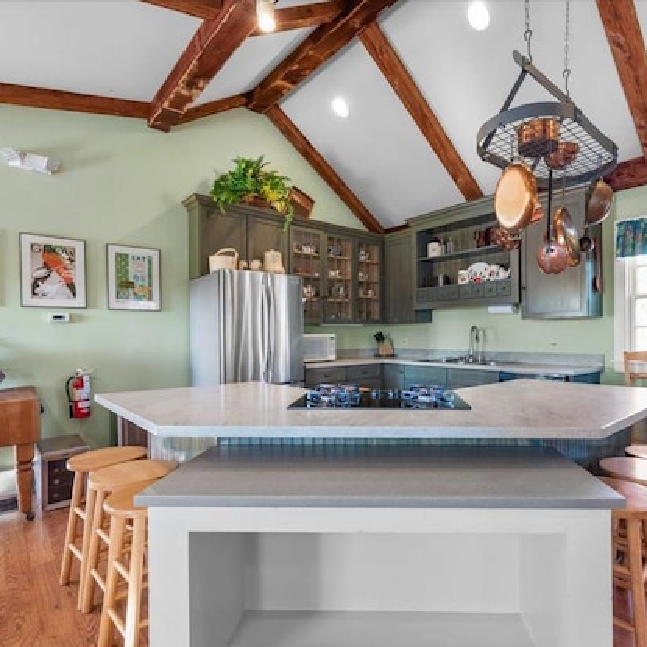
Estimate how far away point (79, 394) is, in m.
3.571
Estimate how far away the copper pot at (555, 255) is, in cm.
219.1
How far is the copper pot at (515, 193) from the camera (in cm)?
187.5
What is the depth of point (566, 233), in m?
2.201
